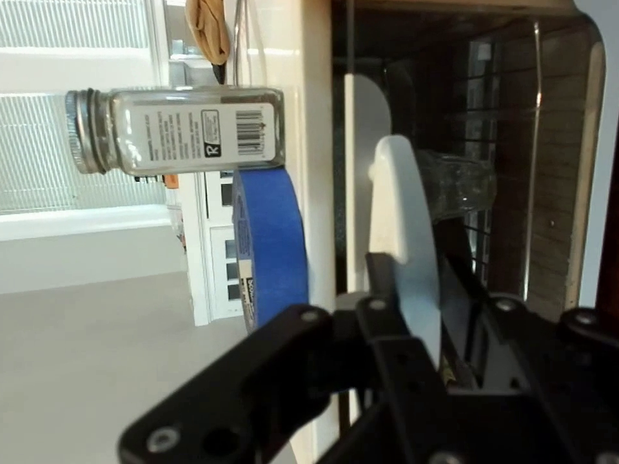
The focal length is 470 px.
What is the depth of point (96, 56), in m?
1.860
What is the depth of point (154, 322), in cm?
218.5
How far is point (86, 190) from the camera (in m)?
2.164
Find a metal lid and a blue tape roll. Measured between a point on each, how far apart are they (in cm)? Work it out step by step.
Metal lid: pixel (78, 97), depth ≈ 22.6 cm
Blue tape roll: pixel (273, 268), depth ≈ 23.2 cm
Difference in the image plane ≈ 12.4 cm
Depth difference = 23.2 - 22.6 = 0.6 cm
Total distance = sqrt(difference in the image plane^2 + depth difference^2) = sqrt(12.4^2 + 0.6^2) = 12.4 cm
